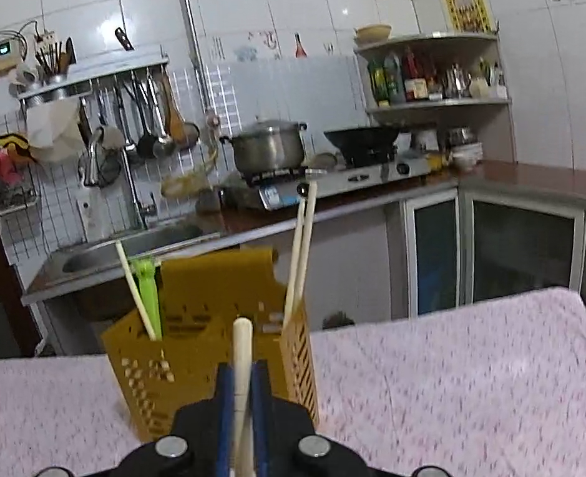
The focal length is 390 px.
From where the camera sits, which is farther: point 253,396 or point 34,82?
point 34,82

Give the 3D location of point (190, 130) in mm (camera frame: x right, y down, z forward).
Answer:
(-386, -422, 1417)

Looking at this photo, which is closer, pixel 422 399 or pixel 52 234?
pixel 422 399

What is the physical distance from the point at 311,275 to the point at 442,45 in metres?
1.350

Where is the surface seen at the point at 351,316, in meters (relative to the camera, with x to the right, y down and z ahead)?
(0.214, 0.274, 1.357)

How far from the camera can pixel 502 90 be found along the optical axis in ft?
5.141

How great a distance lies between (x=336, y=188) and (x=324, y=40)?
0.922 meters

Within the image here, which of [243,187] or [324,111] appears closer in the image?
[243,187]

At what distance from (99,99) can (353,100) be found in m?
1.172

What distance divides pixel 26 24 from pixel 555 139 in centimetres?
230.2

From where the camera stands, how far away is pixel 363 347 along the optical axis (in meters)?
0.424

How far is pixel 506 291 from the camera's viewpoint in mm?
1332

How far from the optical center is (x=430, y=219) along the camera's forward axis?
1.363m

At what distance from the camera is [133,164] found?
52.22 inches

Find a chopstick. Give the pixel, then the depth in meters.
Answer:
(242,356), 0.116 meters

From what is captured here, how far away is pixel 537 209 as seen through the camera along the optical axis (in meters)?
1.098

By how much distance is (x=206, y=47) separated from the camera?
4.753 feet

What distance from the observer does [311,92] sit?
170.1 cm
